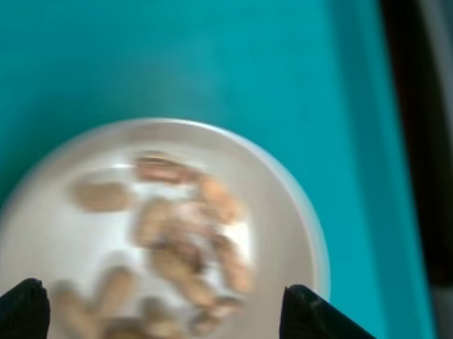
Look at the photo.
To centre the white plate at (55,244) by extending the frame, which side should I extend, left or right? -> Left
Compared with the spot now at the image centre, does the white plate at (55,244) slip out of the picture later or earlier when the camera turns left? -> Later
